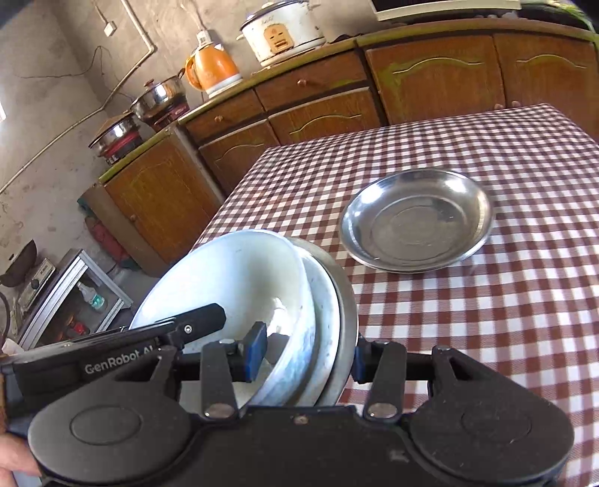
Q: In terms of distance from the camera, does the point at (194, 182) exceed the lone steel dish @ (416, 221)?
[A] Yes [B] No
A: A
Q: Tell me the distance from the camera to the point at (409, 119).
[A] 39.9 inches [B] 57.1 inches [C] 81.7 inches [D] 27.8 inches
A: D
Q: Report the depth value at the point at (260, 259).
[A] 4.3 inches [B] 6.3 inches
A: B
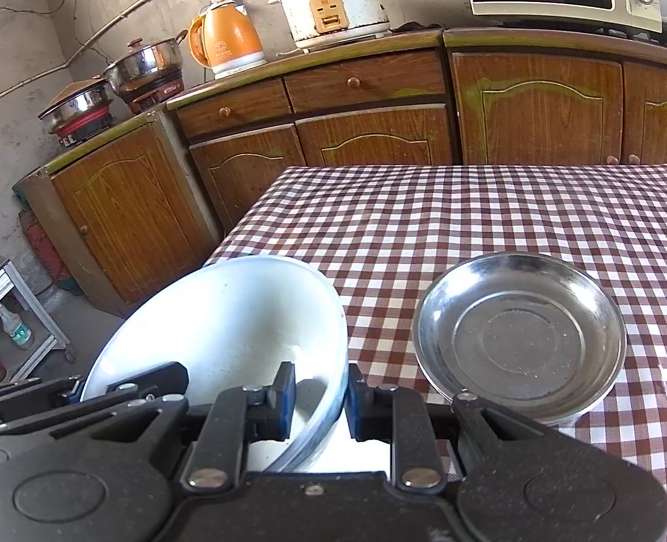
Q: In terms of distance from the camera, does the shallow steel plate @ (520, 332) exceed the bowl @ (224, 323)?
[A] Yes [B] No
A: A
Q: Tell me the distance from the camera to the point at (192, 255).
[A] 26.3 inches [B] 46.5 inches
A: B
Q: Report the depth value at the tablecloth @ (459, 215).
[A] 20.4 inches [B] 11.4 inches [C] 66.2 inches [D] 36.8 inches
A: A
